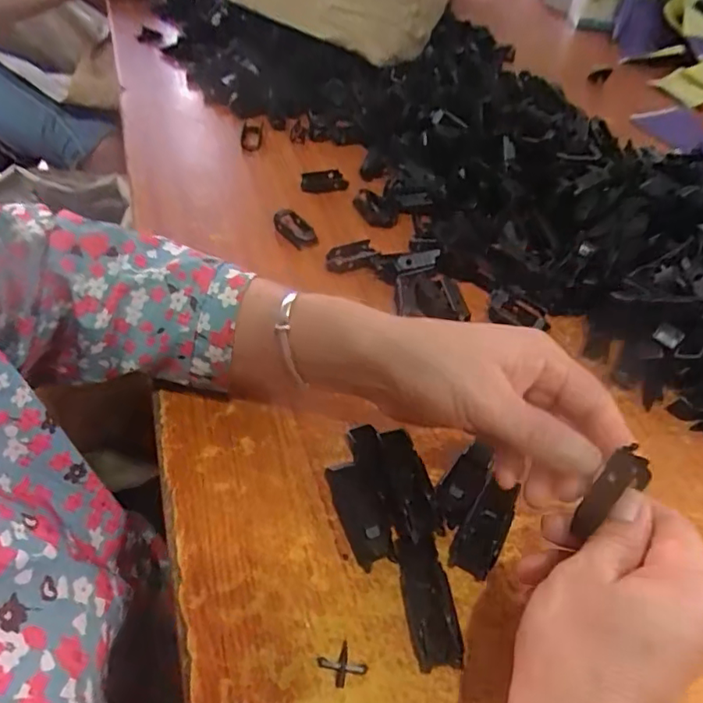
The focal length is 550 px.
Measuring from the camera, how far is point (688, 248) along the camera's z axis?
1.495 ft

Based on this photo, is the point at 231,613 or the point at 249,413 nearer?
the point at 231,613

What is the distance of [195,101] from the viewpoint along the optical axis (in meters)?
0.710

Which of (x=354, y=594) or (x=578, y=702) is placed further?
(x=354, y=594)

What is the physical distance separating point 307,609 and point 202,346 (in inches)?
6.20

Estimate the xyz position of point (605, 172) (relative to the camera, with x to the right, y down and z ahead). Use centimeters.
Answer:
(23.7, -16.7, 52.0)

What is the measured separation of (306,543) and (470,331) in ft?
0.490

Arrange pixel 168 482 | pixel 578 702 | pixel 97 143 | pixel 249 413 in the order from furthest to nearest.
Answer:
1. pixel 97 143
2. pixel 249 413
3. pixel 168 482
4. pixel 578 702

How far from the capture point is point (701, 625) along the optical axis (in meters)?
0.204

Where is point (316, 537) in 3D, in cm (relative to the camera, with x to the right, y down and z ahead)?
(-2.0, 10.6, 31.2)

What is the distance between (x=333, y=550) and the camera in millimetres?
307

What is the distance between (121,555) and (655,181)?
535mm

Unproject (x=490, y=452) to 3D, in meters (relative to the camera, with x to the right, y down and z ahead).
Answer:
(0.086, 0.062, 0.339)

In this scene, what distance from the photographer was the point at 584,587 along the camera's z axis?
0.219 metres

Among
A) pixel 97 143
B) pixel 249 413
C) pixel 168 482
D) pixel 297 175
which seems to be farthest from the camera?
pixel 97 143

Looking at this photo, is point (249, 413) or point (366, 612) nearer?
point (366, 612)

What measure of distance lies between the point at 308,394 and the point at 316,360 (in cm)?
8.3

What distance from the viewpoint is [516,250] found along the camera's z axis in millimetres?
480

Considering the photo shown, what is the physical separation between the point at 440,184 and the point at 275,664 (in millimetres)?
440

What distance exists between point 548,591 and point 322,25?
75.5 centimetres

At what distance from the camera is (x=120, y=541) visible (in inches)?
12.83

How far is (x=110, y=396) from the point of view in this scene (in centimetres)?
55.1

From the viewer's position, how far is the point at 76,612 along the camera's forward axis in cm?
24.6
